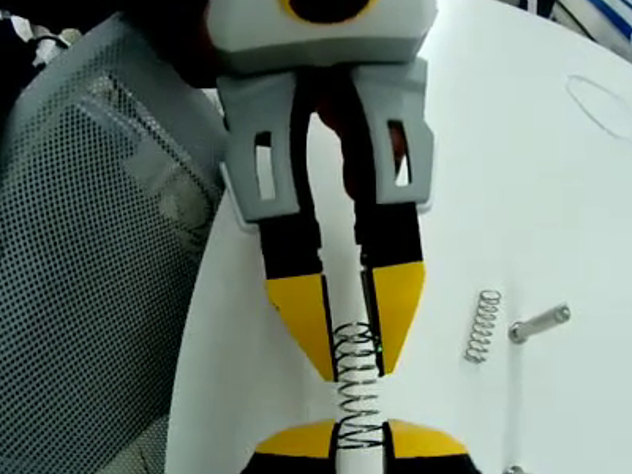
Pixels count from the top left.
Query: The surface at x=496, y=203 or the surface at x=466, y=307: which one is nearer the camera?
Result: surface at x=466, y=307
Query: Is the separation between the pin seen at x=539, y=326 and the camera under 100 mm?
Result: no
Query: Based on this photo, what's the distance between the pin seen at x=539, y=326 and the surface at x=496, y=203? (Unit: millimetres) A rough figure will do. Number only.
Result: 123
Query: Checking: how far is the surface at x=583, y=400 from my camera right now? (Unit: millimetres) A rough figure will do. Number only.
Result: 172
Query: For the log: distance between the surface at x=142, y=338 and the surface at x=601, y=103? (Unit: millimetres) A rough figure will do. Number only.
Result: 652
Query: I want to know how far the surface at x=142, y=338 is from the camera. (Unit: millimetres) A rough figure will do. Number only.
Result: 214
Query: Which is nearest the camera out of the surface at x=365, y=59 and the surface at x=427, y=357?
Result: surface at x=365, y=59
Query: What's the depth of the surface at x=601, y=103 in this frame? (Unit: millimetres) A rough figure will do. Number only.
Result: 350
